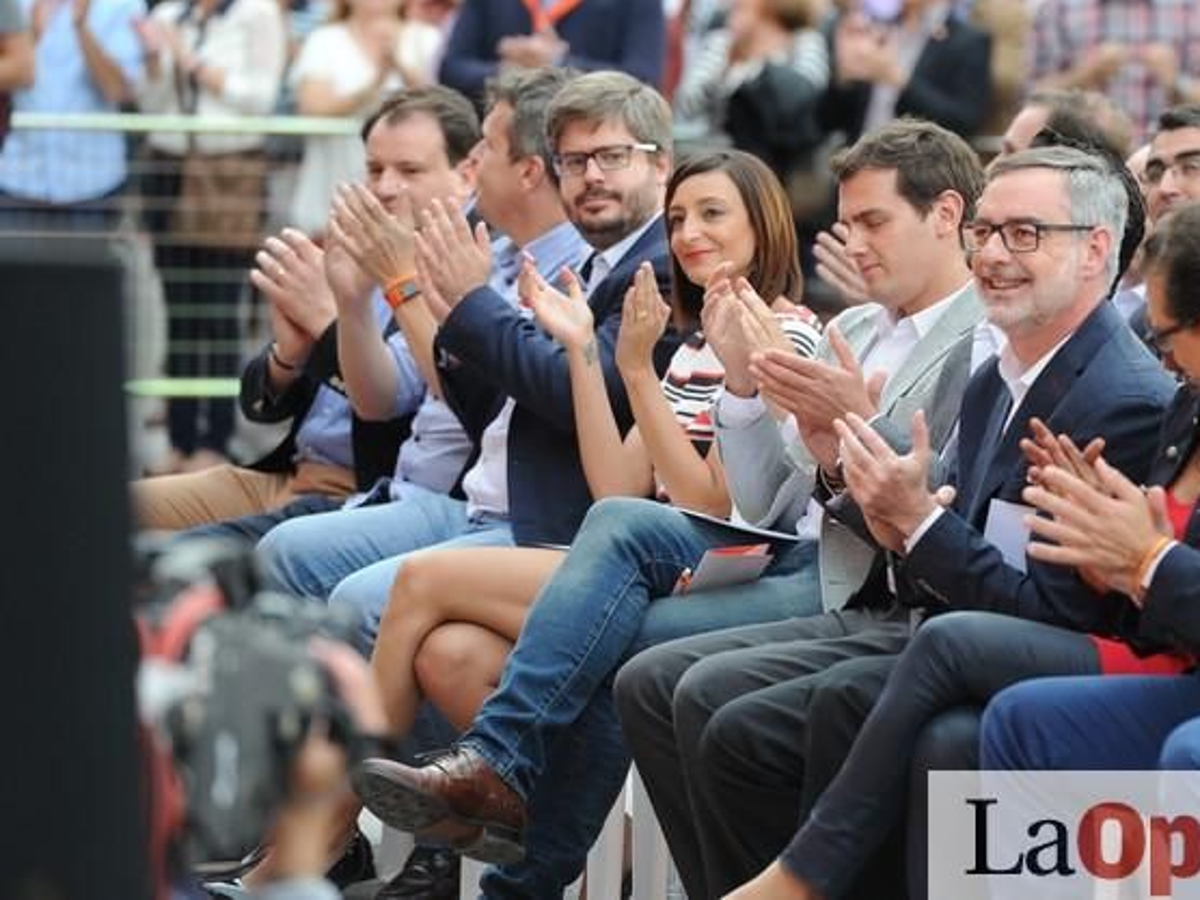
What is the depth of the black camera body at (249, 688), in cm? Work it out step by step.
Opposite edges: (160, 534), (197, 880)
Physical size: about 38.9 cm
Size in pixels = sqrt((197 - 160)^2 + (880 - 534)^2) = 348 px
Focal length: about 6190 px
Depth = focal length * physical size / size in pixels = 6190 * 38.9 / 348 = 691.9 cm
